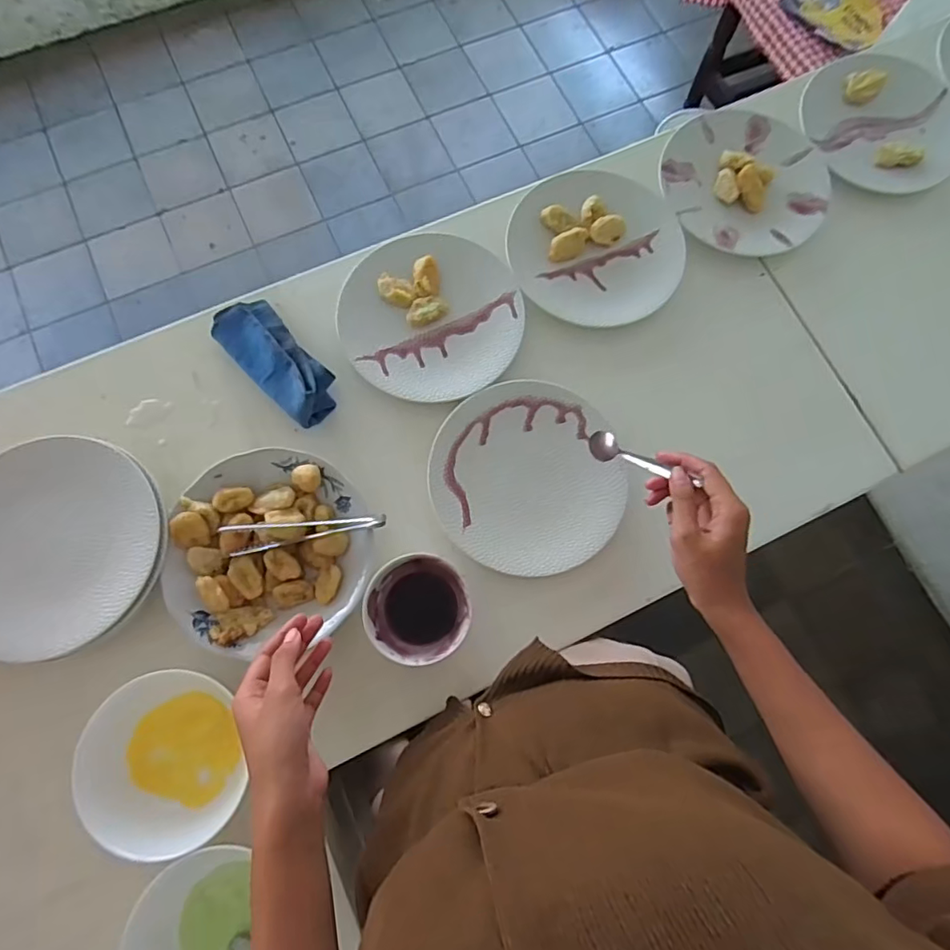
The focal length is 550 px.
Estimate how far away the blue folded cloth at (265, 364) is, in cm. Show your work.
Edges: (227, 307), (327, 416)
Physical size ~ 15.8 cm
Apparent size = sqrt((327 - 227)**2 + (416 - 307)**2) = 148 px
Distance from the camera = focal length * physical size / apparent size = 550 * 15.8 / 148 = 58.7 cm
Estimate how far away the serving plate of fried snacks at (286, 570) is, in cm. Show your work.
Edges: (163, 558), (374, 556)
Physical size ~ 20.7 cm
Apparent size = sqrt((374 - 163)**2 + (558 - 556)**2) = 211 px
Distance from the camera = focal length * physical size / apparent size = 550 * 20.7 / 211 = 54.0 cm
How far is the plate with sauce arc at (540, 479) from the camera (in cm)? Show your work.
Edges: (427, 479), (628, 479)
Physical size ~ 21.2 cm
Apparent size = 628 - 427 = 201 px
Distance from the camera = focal length * physical size / apparent size = 550 * 21.2 / 201 = 58.0 cm
